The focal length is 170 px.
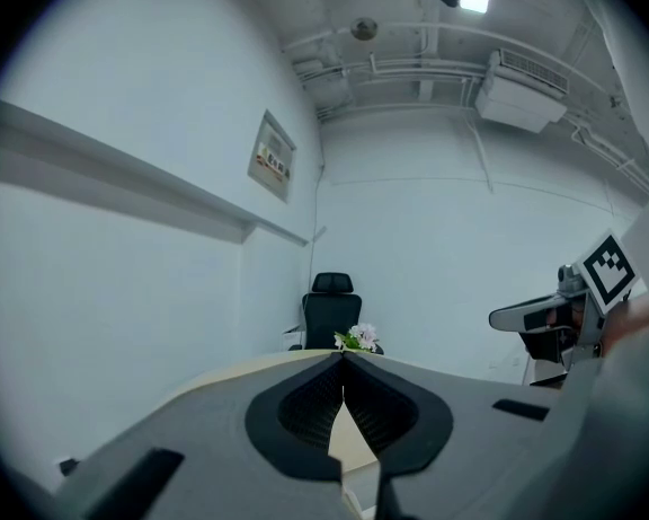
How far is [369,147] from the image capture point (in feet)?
5.334

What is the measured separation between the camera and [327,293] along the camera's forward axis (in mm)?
1493

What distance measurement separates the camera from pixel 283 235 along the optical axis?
4.327 feet

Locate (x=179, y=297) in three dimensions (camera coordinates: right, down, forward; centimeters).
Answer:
(-67.0, 16.3, 65.0)

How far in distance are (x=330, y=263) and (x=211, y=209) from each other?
107.5 cm

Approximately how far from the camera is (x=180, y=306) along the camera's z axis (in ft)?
2.132

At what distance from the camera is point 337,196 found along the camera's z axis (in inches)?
65.86

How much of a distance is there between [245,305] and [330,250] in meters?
0.912

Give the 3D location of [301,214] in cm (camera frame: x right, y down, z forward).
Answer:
(-20.5, -39.8, 147.7)

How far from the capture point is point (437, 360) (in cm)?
116.3

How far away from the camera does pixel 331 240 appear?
5.342 ft

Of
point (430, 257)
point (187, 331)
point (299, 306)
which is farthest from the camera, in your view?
point (299, 306)

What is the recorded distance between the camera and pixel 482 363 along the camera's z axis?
3.268ft

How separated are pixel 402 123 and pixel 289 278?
6.725 feet

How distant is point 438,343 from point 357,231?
1.240m

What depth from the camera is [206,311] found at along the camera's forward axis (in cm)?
78.3

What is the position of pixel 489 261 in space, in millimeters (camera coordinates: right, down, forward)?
(1421, -7, 1105)

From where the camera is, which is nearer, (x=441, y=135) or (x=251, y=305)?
(x=251, y=305)

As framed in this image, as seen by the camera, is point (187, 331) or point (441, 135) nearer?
point (187, 331)

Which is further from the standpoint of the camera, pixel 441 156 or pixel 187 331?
pixel 441 156

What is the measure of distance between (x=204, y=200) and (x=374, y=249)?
4.251ft

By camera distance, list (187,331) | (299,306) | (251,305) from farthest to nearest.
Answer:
1. (299,306)
2. (251,305)
3. (187,331)

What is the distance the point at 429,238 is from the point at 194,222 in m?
1.666
